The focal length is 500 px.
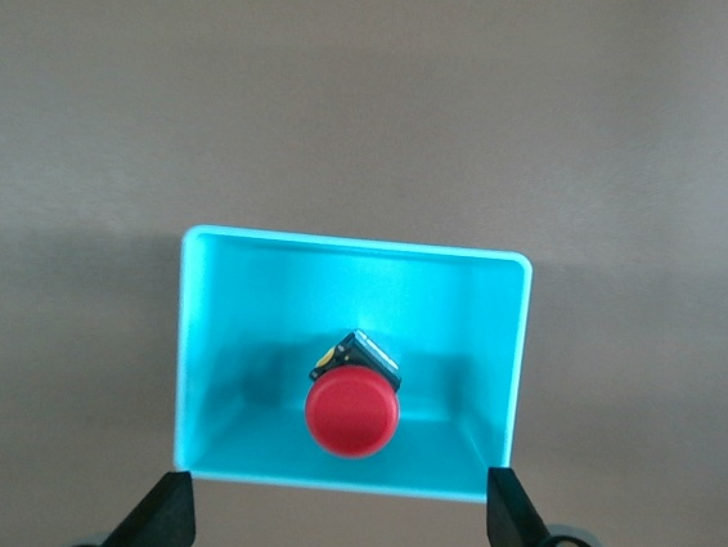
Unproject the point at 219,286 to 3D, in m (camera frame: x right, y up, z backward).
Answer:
(-0.069, -0.006, -0.241)

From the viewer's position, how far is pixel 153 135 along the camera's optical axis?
272mm

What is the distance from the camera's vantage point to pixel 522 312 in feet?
0.671

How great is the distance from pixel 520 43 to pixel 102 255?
0.831 feet

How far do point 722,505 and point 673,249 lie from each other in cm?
15.3

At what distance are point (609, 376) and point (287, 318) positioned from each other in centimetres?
18.4

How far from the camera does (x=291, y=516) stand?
0.286m

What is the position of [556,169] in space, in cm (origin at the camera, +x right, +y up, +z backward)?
(10.4, 5.6, -26.8)

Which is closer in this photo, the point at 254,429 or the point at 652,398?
the point at 254,429

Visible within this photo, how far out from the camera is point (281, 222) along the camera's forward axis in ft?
0.898

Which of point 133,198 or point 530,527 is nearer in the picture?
point 530,527

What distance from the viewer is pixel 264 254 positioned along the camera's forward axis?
0.895ft

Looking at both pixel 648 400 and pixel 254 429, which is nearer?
pixel 254 429

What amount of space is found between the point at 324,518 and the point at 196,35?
27.7cm

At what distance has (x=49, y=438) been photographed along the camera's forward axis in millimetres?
286

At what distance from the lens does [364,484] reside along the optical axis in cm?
21.4

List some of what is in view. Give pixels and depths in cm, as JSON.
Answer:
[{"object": "blue bin", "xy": [210, 366], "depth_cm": 23.5}]

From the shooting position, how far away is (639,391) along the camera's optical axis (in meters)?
0.275
